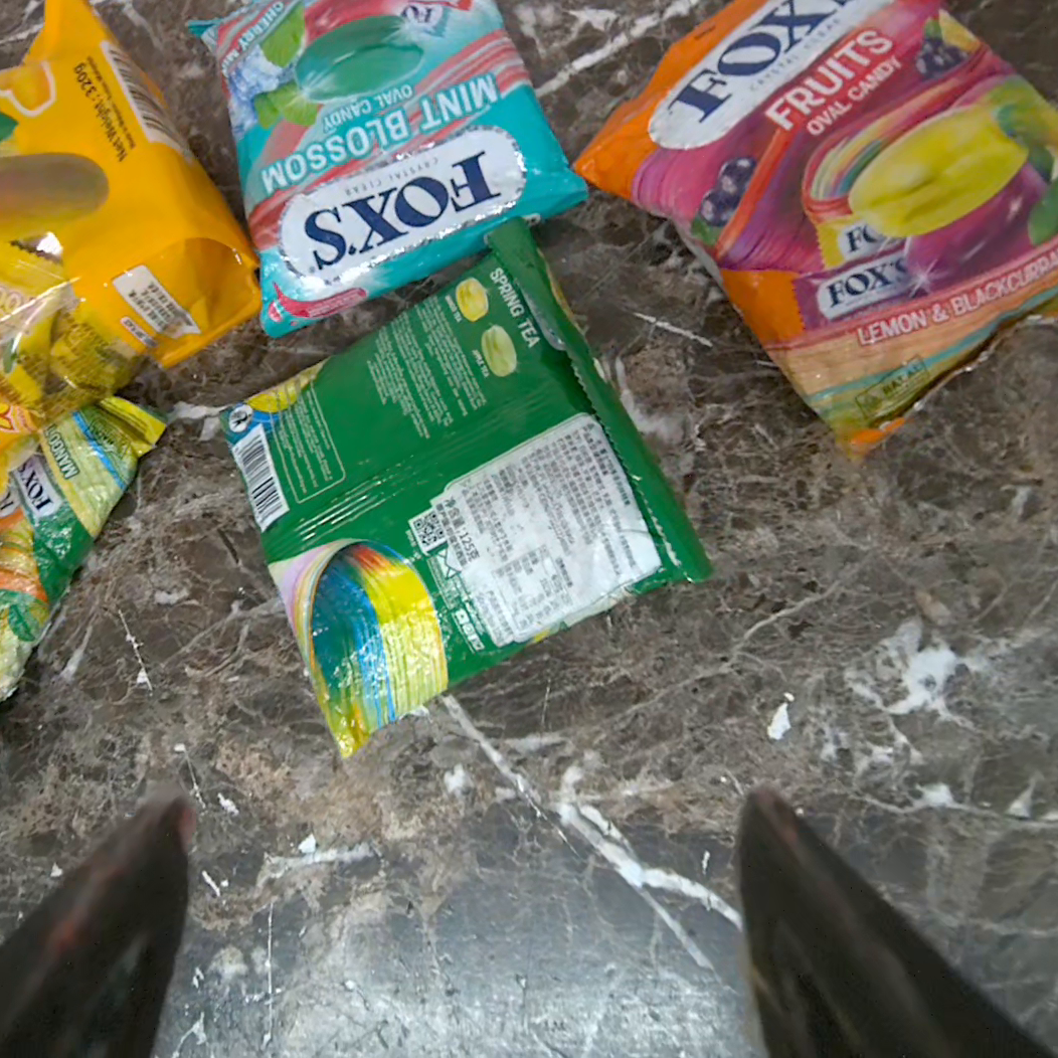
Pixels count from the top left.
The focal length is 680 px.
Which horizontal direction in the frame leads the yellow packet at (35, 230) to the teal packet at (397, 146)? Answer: right
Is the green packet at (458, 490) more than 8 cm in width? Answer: Yes
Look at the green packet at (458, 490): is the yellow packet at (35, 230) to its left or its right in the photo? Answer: left
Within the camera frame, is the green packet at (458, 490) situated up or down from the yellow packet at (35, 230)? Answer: down
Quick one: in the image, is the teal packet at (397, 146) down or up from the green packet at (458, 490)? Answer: up
